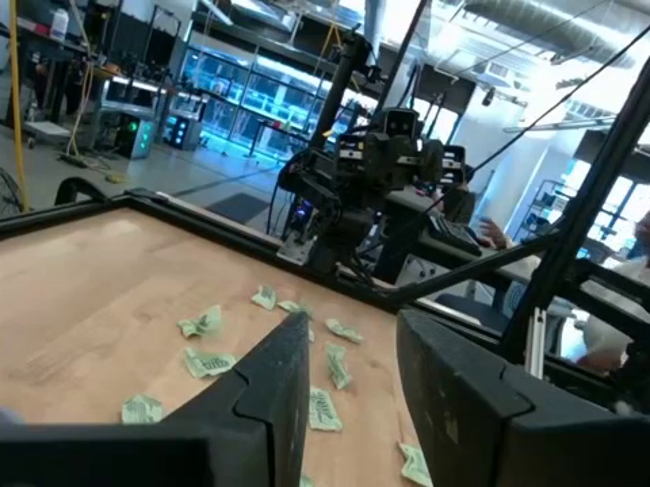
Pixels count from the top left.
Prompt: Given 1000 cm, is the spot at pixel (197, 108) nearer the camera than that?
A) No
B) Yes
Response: B

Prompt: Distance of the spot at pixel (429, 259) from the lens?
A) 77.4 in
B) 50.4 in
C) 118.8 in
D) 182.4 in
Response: B

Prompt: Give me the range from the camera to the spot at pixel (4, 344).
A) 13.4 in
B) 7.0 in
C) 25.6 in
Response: A

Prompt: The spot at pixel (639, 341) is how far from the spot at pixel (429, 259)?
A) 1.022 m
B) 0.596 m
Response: B

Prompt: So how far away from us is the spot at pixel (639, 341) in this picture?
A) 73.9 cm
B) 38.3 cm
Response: A

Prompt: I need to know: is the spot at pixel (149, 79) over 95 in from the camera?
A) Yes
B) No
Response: A

